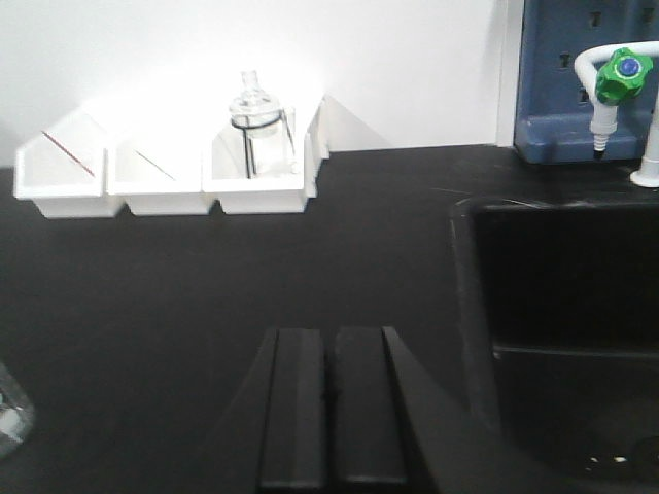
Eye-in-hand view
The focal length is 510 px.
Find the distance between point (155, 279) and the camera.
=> ~68.0 centimeters
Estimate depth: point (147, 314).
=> ~62.3 centimeters
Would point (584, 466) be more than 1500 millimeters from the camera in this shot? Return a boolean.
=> false
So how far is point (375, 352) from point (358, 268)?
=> ~53.7 centimeters
